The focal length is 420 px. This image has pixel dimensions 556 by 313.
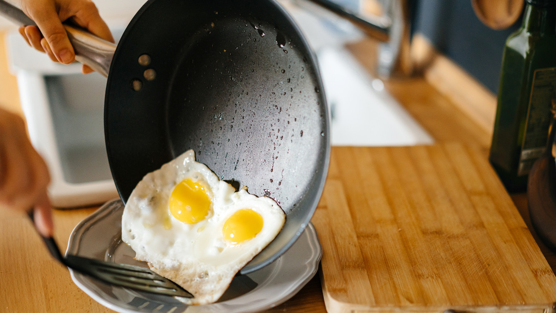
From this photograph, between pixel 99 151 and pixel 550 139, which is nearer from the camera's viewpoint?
pixel 550 139

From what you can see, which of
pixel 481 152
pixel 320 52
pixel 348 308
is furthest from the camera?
pixel 320 52

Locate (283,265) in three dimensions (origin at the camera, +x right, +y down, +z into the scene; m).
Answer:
(0.01, 0.14, 0.56)

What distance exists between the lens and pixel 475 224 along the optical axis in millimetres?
668

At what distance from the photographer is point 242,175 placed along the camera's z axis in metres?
0.60

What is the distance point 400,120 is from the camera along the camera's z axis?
1055 mm

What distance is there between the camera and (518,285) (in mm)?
551

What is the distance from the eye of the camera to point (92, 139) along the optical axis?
119 cm

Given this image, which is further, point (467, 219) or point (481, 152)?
point (481, 152)

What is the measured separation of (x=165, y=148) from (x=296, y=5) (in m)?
0.78

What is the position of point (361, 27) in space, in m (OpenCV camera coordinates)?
(0.22, -0.34, 1.13)

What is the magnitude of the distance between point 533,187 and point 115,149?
25.4 inches

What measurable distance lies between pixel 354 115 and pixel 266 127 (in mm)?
770

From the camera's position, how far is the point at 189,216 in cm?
59

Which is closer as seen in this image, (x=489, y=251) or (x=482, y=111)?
(x=489, y=251)

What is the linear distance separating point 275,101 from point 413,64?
3.18 feet

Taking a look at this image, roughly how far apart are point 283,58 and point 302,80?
4 centimetres

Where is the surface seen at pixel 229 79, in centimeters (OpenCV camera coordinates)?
(-7, -11, 61)

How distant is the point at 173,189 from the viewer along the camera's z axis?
2.03 feet

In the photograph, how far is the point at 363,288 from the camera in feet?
1.78

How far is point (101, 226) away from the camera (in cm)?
63

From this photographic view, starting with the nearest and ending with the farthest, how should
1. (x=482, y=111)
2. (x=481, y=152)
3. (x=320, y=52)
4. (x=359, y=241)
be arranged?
1. (x=359, y=241)
2. (x=481, y=152)
3. (x=482, y=111)
4. (x=320, y=52)

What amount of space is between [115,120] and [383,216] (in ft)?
1.45
